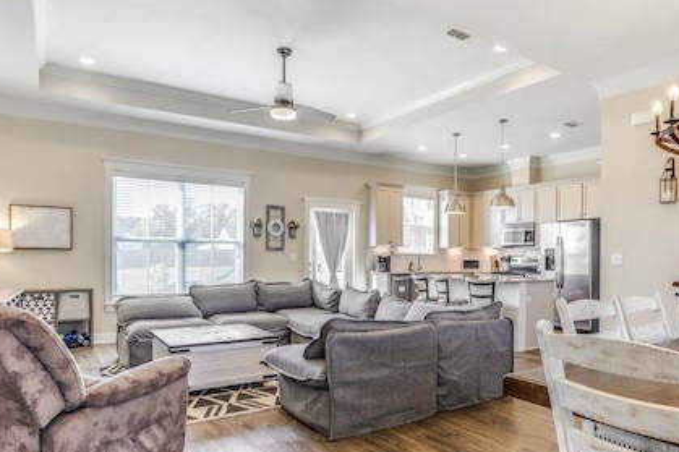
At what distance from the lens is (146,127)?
24.1 ft

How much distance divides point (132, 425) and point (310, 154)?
6.45 meters

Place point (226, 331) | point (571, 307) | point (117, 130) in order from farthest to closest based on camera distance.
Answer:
point (117, 130) > point (226, 331) > point (571, 307)

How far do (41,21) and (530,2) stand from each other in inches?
164

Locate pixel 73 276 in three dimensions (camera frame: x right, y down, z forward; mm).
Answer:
(-3372, 669, 6810)

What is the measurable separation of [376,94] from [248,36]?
212 cm

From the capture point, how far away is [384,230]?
908 centimetres

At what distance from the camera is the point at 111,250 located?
704 cm

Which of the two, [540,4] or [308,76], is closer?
[540,4]

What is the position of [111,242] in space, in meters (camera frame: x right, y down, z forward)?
(-3.01, 0.24, 7.06)

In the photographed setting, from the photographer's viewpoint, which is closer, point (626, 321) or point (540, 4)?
point (626, 321)

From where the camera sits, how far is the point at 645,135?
477 cm

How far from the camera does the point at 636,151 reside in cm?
487

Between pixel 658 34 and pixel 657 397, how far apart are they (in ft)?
12.7

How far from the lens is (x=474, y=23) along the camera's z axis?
4001 mm

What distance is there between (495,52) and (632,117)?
1509mm

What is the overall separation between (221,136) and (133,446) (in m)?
5.85

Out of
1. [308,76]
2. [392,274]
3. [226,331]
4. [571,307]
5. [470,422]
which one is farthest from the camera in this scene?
[392,274]

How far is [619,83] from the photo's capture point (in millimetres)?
4962

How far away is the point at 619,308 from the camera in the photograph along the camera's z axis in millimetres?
2328

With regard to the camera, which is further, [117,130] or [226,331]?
[117,130]

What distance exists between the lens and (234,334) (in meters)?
4.63

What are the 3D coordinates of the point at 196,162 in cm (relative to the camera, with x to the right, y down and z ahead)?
(-204, -89, 768)
